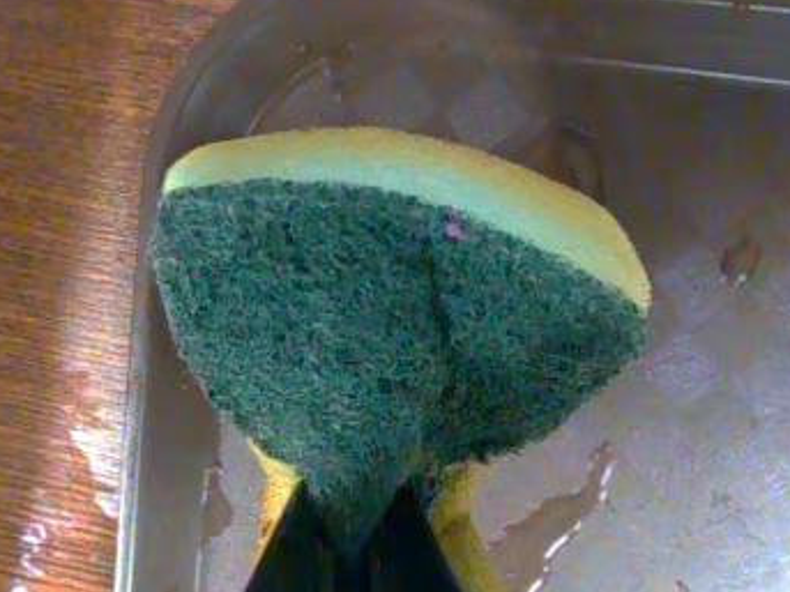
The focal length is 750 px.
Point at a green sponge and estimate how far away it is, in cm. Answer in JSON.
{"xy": [408, 293], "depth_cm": 7.7}
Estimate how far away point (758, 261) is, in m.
0.14
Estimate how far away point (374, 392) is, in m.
0.08
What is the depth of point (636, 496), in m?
0.15
